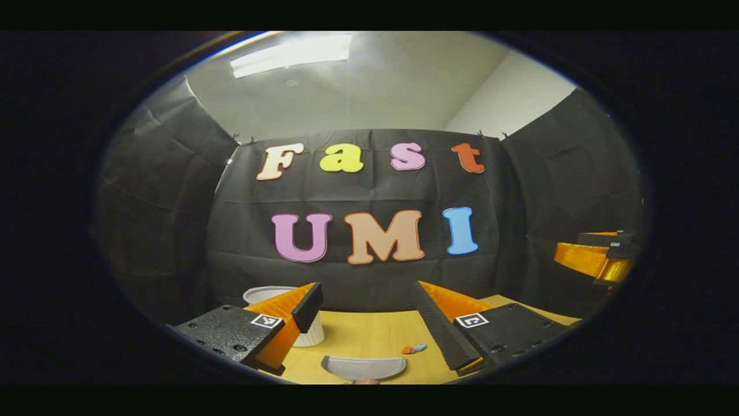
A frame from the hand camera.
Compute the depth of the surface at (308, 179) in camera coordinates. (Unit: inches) 40 inches.
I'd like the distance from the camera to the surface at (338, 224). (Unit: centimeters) 93 centimeters.
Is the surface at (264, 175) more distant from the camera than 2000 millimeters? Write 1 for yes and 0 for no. 0
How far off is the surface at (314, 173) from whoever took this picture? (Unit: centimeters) 104 centimeters.
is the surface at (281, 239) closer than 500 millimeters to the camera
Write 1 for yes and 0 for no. 0
